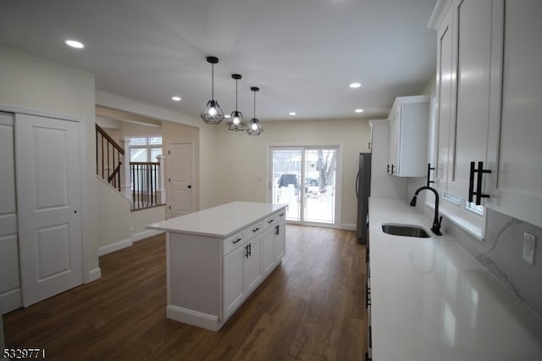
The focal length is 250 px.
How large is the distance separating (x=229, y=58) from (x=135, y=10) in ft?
3.19

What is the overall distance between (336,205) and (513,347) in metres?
5.11

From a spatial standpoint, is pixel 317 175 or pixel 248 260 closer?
pixel 248 260

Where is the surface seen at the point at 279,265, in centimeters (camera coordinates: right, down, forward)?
(12, 127, 373)

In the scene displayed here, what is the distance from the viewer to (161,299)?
2.80 meters

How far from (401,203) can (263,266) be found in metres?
2.44

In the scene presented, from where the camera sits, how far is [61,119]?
2863 millimetres

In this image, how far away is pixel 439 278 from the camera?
1.34 meters

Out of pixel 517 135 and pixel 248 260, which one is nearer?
pixel 517 135

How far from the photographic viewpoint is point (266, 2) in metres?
1.73

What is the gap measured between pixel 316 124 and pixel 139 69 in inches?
158

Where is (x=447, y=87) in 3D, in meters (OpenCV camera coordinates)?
(0.91, -0.48, 1.29)

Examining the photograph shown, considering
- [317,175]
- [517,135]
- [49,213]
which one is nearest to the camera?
[517,135]

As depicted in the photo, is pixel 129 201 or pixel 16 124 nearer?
pixel 16 124

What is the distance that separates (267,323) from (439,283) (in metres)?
1.65

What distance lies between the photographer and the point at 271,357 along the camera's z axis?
196cm

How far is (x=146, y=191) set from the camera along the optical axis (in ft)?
20.1

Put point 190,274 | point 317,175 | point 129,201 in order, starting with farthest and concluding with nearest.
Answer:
point 317,175, point 129,201, point 190,274

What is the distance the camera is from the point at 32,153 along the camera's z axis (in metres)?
2.65

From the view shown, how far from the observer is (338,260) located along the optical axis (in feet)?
13.0

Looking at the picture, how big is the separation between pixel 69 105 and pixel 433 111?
4124 mm

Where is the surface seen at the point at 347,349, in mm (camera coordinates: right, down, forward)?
(627, 1382, 2051)

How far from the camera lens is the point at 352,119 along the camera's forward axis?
5707 mm
